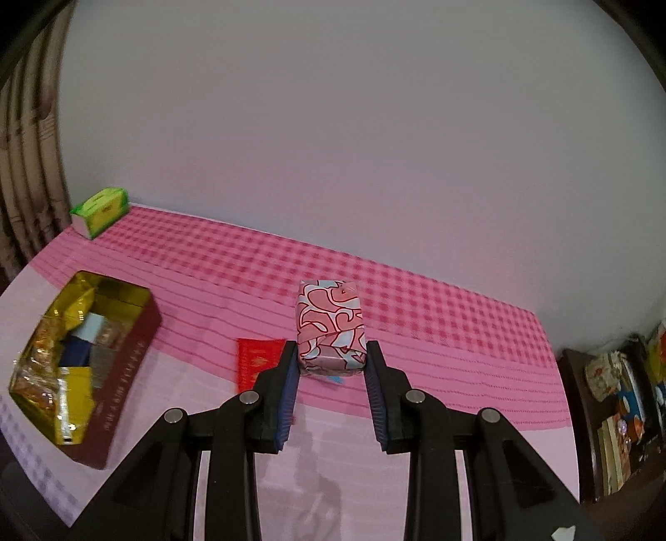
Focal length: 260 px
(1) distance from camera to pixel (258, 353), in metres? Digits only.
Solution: 0.283
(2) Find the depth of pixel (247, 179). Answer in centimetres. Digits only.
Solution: 42.0
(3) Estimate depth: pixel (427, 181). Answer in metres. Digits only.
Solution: 0.366
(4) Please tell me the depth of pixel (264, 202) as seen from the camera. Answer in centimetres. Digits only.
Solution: 44.4
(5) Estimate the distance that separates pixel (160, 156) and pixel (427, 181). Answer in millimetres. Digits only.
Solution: 530
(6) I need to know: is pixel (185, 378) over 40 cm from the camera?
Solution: No
